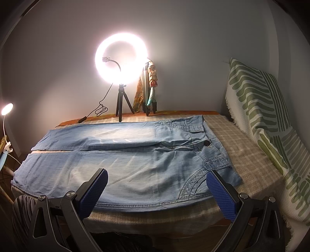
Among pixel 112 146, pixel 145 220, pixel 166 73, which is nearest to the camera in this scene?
pixel 145 220

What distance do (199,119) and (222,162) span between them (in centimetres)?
27.3

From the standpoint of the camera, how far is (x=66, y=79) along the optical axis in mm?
499

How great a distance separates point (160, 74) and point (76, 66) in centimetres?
49.3

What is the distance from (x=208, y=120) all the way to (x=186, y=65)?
0.340 m

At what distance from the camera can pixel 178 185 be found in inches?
9.39

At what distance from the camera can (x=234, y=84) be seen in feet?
1.828

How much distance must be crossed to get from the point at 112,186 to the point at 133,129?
335mm

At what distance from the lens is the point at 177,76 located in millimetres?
628

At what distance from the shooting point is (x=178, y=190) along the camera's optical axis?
0.229 meters

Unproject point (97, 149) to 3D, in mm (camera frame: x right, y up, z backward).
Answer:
(-206, -55, -383)

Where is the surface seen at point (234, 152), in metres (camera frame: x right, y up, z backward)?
(0.300, -0.067, -0.376)

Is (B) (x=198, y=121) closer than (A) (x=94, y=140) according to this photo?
No

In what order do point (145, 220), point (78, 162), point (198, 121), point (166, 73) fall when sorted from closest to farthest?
point (145, 220), point (78, 162), point (198, 121), point (166, 73)

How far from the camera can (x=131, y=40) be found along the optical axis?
441 mm

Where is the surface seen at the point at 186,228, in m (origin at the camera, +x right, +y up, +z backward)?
(0.064, -0.193, -0.182)

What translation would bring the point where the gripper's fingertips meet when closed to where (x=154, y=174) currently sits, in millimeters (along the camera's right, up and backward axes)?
(-6, -60, -145)

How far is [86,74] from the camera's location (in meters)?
0.524

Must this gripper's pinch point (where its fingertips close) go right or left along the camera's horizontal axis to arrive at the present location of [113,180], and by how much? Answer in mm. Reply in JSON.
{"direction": "left", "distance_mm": 103}

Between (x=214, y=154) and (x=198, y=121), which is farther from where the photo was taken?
(x=198, y=121)

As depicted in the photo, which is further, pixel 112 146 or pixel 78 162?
pixel 112 146

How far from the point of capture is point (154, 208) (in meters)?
0.188

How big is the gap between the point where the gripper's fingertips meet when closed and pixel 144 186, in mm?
140

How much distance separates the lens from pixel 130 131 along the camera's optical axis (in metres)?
0.523

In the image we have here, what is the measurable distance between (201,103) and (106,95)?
598mm

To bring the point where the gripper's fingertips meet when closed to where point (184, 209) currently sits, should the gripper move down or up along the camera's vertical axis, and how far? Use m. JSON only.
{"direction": "down", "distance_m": 0.106}

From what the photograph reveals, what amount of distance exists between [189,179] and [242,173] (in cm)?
19.2
